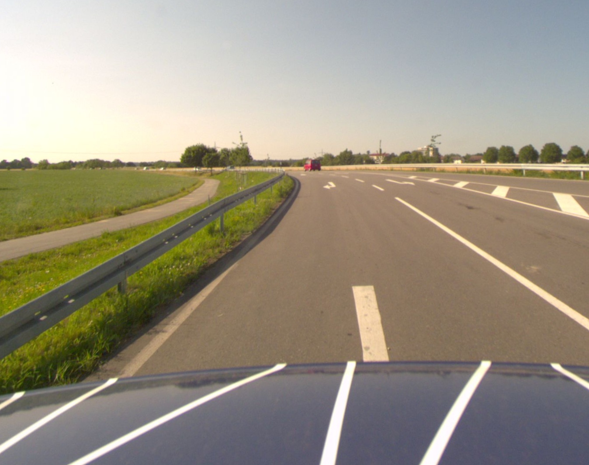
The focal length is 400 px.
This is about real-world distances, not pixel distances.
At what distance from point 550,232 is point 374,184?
14.1m

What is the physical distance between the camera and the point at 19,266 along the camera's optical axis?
11.0 metres

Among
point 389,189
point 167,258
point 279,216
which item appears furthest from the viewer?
point 389,189

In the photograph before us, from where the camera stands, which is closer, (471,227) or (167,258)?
(167,258)

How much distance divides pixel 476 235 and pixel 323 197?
9.05 m

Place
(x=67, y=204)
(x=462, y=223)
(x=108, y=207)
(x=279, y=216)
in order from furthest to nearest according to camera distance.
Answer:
(x=67, y=204) > (x=108, y=207) > (x=279, y=216) > (x=462, y=223)

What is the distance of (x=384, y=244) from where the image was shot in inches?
299

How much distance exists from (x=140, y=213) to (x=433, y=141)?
31492mm

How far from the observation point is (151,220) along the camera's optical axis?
22.0 metres

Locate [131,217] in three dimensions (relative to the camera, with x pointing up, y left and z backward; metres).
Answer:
(1.03, 8.90, -24.26)

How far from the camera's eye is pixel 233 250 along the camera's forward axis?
8.00 meters

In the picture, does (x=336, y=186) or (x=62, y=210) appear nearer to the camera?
(x=336, y=186)

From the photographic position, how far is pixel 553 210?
992 cm

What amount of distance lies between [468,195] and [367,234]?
7.52 metres

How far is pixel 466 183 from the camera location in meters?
19.2

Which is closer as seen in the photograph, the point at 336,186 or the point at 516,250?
the point at 516,250

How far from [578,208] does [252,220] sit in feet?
29.1

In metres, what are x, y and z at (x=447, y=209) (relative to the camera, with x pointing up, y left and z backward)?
(0.64, -4.57, -11.23)

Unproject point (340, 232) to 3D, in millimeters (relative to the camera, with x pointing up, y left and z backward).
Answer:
(5, -1095, -8889)

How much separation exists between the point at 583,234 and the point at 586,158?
122 ft

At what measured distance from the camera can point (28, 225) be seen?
60.7 ft

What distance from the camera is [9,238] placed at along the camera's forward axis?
1698 cm

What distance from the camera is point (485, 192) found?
14.7 m
